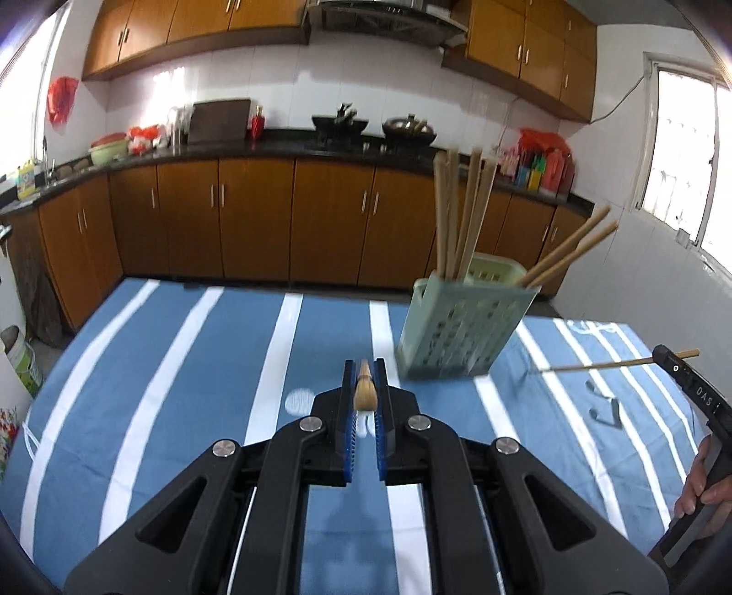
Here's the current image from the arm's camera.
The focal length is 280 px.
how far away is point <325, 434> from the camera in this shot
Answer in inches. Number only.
2.8
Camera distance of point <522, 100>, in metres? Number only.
1.521
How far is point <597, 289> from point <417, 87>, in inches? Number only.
71.9
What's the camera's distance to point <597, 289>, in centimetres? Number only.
145.0
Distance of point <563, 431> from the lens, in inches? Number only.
10.6
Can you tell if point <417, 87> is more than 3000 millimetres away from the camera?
No.
